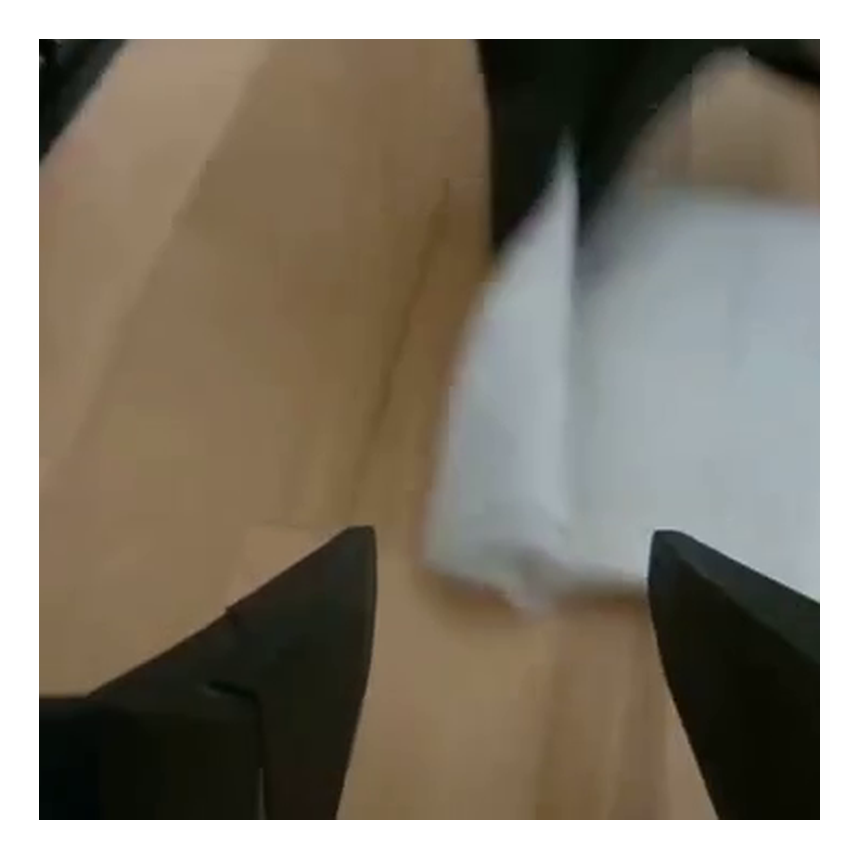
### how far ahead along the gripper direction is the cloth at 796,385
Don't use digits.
eight centimetres

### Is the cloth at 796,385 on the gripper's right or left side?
right

